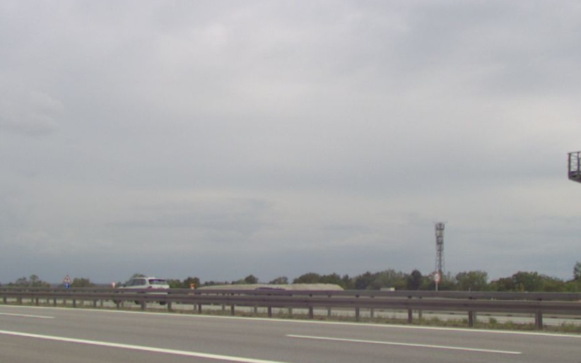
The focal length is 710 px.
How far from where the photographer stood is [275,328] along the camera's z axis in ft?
63.2

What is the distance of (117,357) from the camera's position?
42.0ft

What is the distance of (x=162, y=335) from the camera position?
17.5 meters

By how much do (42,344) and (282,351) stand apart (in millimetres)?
5828

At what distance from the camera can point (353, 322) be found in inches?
849

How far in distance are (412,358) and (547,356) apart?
239 centimetres

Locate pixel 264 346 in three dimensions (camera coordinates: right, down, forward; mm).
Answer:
(-540, 3353, 14482)

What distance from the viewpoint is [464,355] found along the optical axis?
40.1ft

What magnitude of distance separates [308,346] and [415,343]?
88.0 inches

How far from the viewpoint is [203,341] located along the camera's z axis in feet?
51.6

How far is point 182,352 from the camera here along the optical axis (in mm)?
13466

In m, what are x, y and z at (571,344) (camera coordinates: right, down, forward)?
(5.67, 3.19, 13.94)

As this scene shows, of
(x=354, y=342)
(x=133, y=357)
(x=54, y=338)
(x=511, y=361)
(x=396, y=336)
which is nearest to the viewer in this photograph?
(x=511, y=361)

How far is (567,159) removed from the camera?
120ft

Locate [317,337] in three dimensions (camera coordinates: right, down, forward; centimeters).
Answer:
(63, 359, 1641)

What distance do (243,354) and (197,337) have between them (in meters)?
4.13

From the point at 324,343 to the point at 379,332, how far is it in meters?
2.91

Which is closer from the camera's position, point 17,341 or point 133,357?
point 133,357

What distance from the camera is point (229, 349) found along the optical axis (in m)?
13.9

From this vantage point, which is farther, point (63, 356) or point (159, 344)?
point (159, 344)

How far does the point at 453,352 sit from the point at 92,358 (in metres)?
6.70

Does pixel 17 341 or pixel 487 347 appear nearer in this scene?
pixel 487 347

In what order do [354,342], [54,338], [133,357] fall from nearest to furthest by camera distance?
[133,357]
[354,342]
[54,338]
